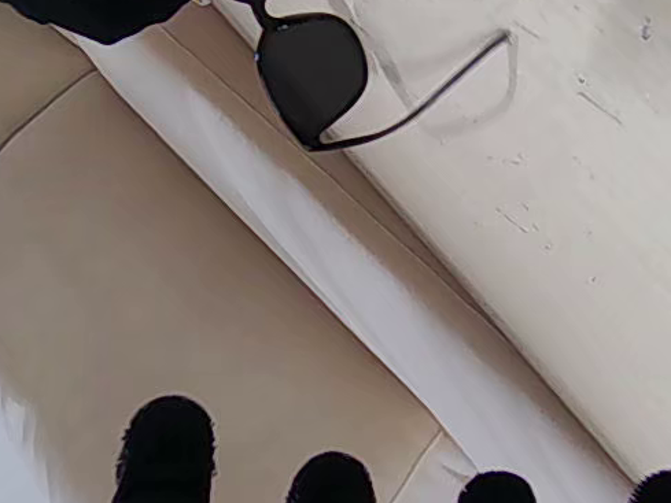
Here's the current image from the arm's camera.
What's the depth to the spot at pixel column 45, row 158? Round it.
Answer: 0.55 metres
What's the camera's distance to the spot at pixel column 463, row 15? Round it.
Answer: 0.29 metres
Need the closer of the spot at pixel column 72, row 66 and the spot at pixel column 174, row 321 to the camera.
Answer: the spot at pixel column 174, row 321
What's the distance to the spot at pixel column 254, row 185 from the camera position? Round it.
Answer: 0.53 metres
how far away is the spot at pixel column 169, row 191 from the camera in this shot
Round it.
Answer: 0.54 metres
